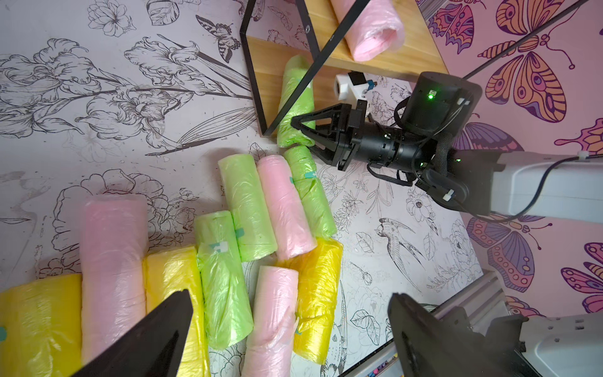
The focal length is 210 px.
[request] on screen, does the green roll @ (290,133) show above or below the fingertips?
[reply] above
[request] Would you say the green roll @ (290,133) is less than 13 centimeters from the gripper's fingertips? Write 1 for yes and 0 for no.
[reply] 0
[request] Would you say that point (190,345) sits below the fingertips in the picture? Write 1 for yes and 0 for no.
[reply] 1
